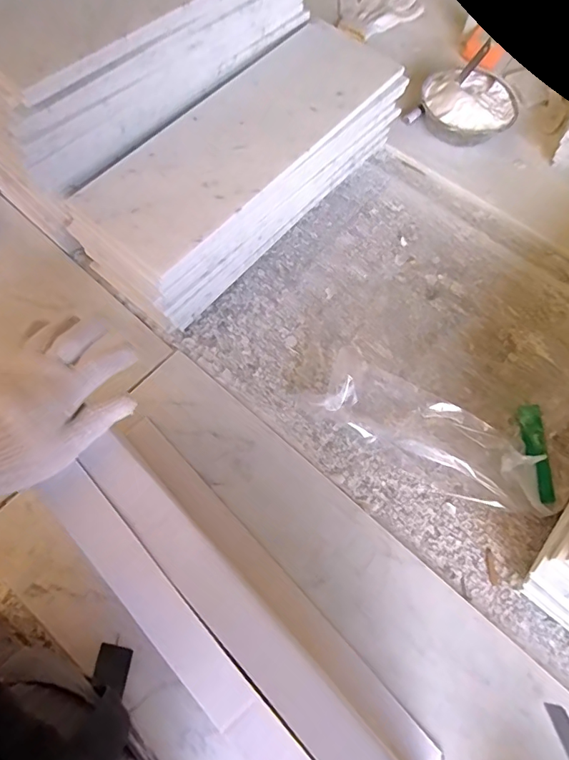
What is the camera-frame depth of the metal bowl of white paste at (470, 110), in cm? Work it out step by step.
Edge pixels: (421, 105), (518, 105)
Real size across the line of sight ≈ 15.1 cm
Size in pixels = 518 − 421 = 97 px
Focal length ≈ 470 px
Distance = focal length × real size ÷ size in pixels = 470 × 15.1 ÷ 97 = 73.2 cm
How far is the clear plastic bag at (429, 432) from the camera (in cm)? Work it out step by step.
Edge pixels: (328, 382), (561, 509)
Real size across the line of sight ≈ 30.9 cm
Size in pixels = √((561 − 328)² + (509 − 382)²) = 265 px
Distance = focal length × real size ÷ size in pixels = 470 × 30.9 ÷ 265 = 54.8 cm
